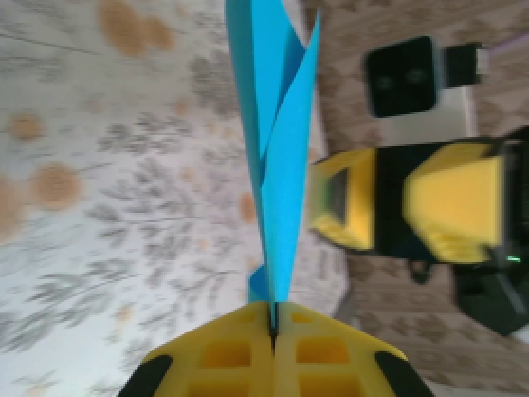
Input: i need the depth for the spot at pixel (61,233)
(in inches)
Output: 7.8
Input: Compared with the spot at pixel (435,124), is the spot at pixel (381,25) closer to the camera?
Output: no
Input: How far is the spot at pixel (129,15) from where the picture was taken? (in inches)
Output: 10.3
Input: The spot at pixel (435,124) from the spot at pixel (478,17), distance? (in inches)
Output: 20.3
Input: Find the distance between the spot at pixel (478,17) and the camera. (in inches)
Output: 21.6
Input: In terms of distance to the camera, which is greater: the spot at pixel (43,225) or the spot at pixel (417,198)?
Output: spot at pixel (43,225)
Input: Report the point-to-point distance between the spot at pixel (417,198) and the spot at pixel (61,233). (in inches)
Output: 7.9
